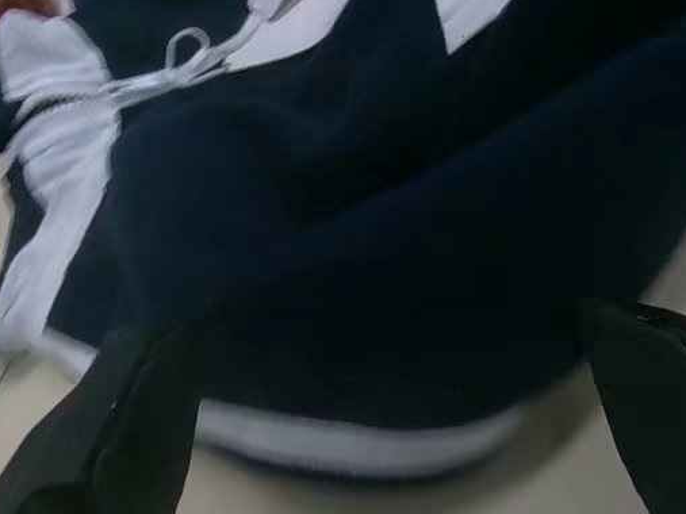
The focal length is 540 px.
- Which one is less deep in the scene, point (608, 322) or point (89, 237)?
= point (608, 322)
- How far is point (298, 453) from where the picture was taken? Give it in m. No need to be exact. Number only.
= 0.12
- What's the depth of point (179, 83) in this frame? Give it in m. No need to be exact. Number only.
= 0.21
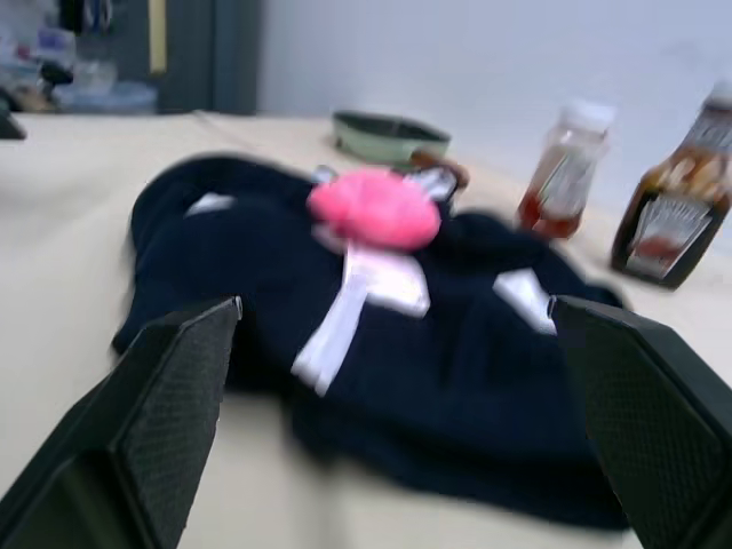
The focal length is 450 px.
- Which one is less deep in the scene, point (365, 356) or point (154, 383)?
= point (154, 383)
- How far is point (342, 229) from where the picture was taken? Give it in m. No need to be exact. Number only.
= 0.32
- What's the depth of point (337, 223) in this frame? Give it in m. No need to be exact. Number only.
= 0.32
